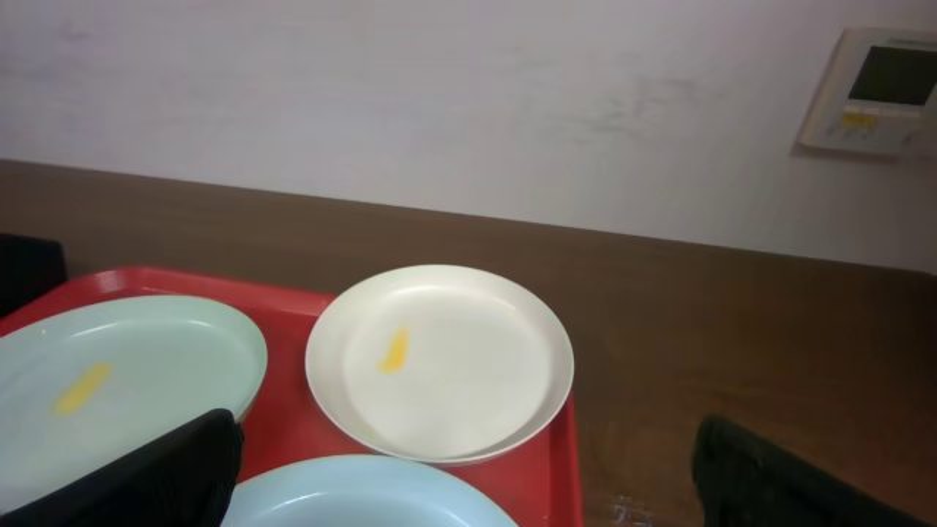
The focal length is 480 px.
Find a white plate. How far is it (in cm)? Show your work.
Location: (447, 410)
Opposite edges: (306, 364), (573, 364)
Size in the image = 573 - 306 = 267 px
Real size ≈ 18.6 cm
Depth = focal length × real size / size in the image = 480 × 18.6 / 267 = 33.4 cm
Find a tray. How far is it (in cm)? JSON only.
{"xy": [529, 477], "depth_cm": 28.3}
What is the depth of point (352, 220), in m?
0.584
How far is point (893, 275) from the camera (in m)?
0.589
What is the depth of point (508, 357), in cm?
36.3
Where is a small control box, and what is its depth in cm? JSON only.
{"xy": [867, 116], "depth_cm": 51.9}
